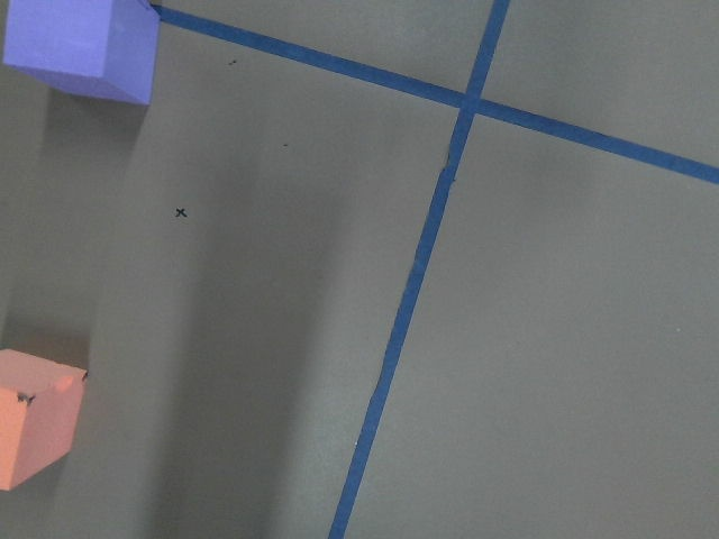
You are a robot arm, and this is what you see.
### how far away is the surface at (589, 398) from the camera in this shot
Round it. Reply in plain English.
About 0.35 m.

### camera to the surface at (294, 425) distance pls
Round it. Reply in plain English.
About 0.36 m.

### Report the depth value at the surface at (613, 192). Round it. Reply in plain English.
The depth is 0.35 m.

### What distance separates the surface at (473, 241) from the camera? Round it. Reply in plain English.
Somewhere near 0.35 m.

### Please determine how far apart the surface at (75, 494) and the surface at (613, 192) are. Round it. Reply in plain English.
Roughly 0.43 m.

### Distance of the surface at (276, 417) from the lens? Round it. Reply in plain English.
It's 0.36 m away.

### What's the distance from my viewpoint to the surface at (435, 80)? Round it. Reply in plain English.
Around 0.35 m.

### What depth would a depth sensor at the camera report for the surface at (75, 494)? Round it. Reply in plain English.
The camera is 0.37 m from the surface at (75, 494).

